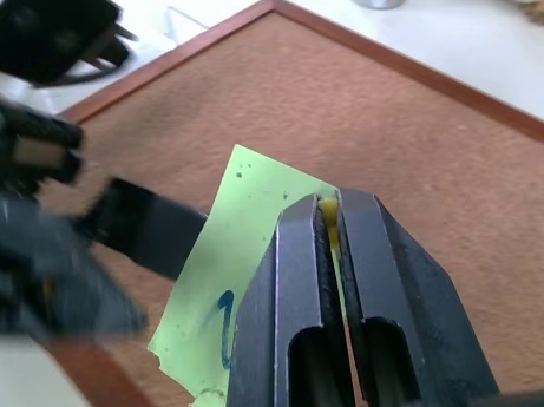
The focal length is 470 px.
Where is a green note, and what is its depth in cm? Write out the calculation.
Position in the image: (191, 343)
Edge pixels: (181, 384), (287, 166)
Apparent size = sqrt((287 - 181)^2 + (384 - 166)^2) = 242 px
Real size: about 6.3 cm
Depth = focal length * real size / apparent size = 470 * 6.3 / 242 = 12.2 cm
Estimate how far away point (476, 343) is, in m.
0.06
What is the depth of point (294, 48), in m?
0.36
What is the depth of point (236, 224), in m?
0.13
